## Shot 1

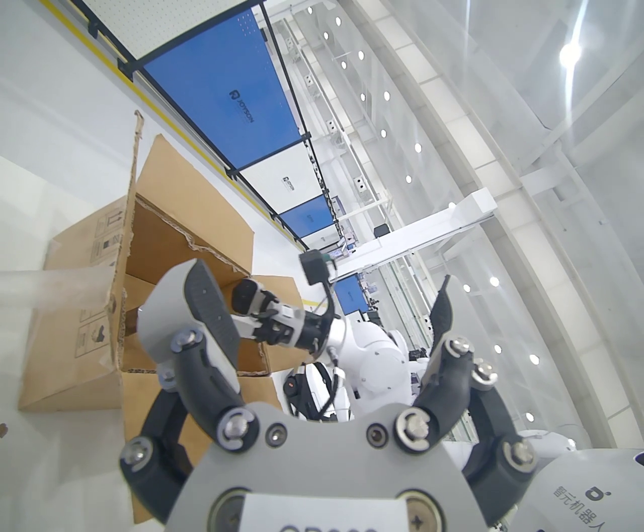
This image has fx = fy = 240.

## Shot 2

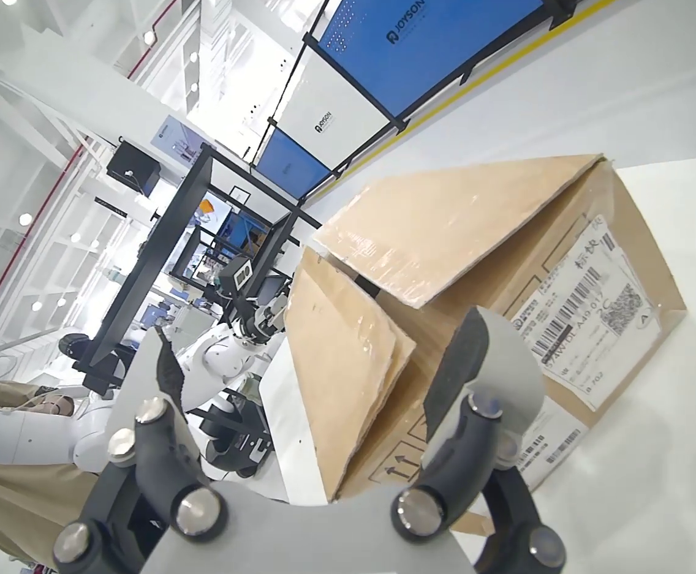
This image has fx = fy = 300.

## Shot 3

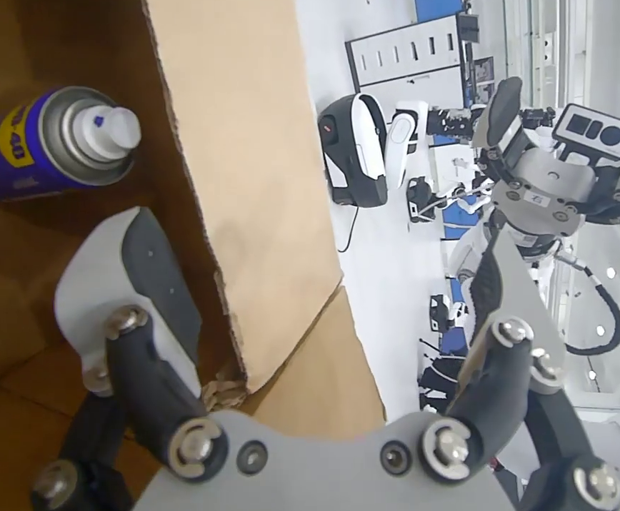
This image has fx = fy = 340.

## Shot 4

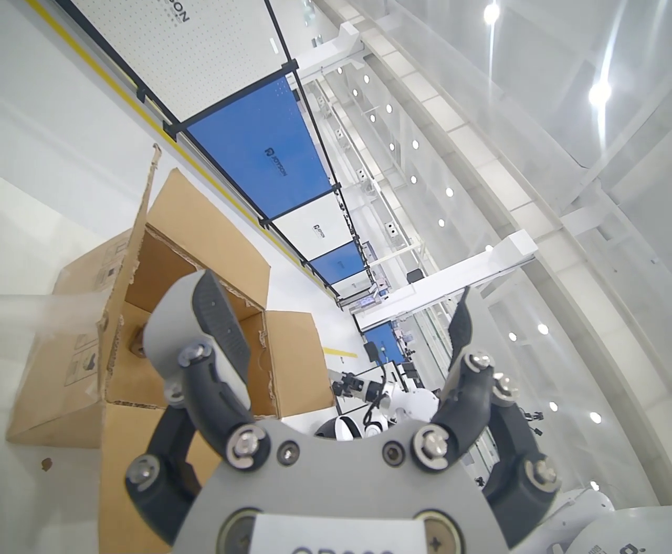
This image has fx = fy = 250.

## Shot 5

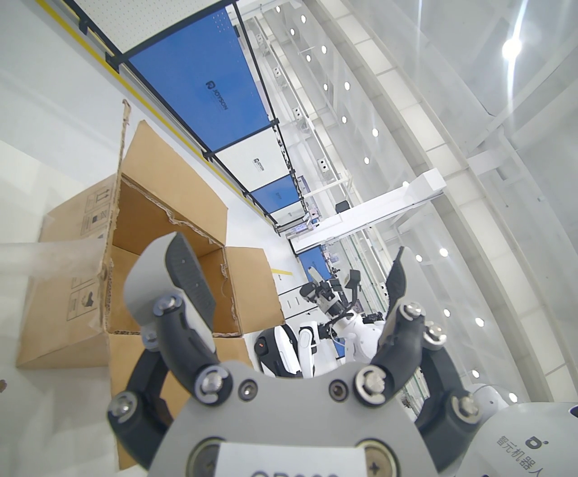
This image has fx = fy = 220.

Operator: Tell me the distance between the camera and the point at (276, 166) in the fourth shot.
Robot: That's 264 cm.
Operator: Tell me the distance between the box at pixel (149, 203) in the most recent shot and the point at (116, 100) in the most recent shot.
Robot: About 189 cm apart.
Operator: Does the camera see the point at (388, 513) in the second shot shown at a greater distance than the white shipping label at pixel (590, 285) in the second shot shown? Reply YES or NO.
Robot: NO
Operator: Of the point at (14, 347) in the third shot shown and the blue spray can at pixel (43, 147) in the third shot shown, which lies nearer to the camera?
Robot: The blue spray can at pixel (43, 147) in the third shot shown is closer.
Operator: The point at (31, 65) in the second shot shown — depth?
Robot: The point at (31, 65) in the second shot shown sits about 243 cm away.
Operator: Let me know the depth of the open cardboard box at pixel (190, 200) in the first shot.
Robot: About 41 cm from the camera.
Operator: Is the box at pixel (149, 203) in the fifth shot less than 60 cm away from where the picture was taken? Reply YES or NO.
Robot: YES
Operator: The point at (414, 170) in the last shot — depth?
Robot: Its depth is about 806 cm.
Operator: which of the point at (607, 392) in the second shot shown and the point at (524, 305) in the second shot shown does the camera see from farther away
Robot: It's the point at (607, 392) in the second shot shown.
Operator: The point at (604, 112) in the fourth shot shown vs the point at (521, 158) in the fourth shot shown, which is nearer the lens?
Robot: The point at (604, 112) in the fourth shot shown is nearer.
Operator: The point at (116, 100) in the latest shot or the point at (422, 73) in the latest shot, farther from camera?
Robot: The point at (422, 73) in the latest shot, it's more distant.
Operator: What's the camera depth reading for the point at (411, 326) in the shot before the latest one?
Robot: The camera is 927 cm from the point at (411, 326) in the shot before the latest one.
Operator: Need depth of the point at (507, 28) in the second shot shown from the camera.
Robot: The camera is 180 cm from the point at (507, 28) in the second shot shown.
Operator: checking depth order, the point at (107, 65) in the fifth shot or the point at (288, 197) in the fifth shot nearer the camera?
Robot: The point at (107, 65) in the fifth shot is the nearer one.
